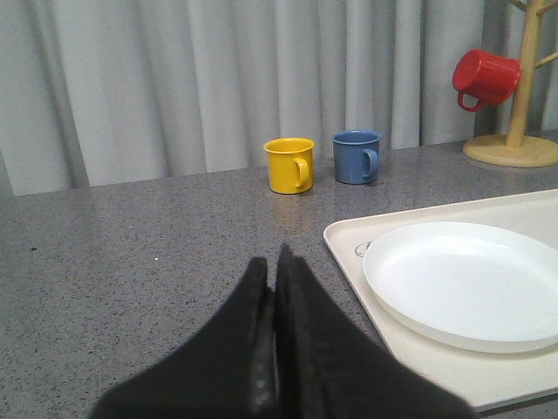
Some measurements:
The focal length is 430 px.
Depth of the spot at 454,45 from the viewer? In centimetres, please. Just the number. 78.0
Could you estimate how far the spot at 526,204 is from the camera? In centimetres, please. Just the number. 55.1
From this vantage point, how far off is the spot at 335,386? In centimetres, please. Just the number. 6.2
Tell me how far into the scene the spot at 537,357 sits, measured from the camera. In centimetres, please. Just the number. 31.4
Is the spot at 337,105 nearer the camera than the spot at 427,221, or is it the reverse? spot at 427,221
